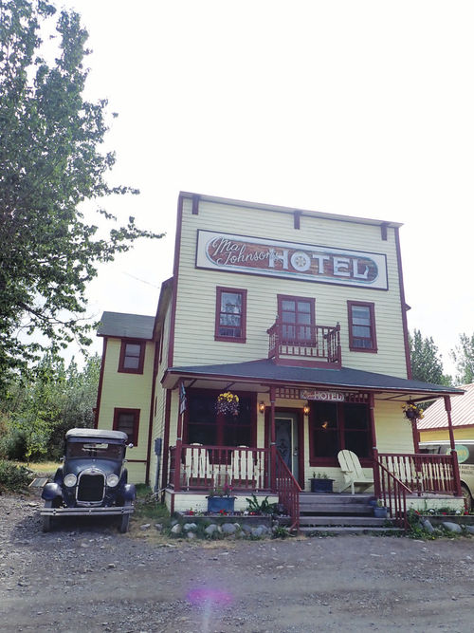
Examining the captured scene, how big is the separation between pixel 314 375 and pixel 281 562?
19.3ft

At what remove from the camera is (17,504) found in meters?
12.6

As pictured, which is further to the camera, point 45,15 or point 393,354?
point 393,354

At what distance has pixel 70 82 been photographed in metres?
10.5

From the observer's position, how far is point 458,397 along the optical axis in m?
22.4

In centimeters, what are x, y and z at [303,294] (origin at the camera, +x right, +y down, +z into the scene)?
(226, -74, 1530)

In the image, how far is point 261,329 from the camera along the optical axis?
14.6 metres

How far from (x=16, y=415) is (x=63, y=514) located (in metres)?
15.1

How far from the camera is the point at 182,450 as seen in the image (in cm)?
1277

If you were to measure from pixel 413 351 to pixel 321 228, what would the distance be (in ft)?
68.4

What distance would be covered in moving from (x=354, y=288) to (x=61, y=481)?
10.8 m

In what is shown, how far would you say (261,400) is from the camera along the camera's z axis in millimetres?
13828

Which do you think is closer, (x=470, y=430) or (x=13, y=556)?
(x=13, y=556)

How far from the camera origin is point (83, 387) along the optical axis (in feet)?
115

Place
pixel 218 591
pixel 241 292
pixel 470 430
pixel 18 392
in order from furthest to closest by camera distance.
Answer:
1. pixel 18 392
2. pixel 470 430
3. pixel 241 292
4. pixel 218 591

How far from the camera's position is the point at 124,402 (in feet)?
65.8

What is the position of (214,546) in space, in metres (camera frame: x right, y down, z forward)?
(-0.42, 4.35, 8.59)

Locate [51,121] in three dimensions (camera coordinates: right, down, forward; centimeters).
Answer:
(-414, -437, 1012)

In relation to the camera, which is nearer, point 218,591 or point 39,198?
point 218,591

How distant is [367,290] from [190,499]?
924 cm

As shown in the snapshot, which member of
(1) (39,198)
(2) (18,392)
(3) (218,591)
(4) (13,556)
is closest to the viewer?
(3) (218,591)

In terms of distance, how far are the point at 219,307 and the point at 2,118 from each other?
25.4 ft

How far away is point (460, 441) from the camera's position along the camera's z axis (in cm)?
1448
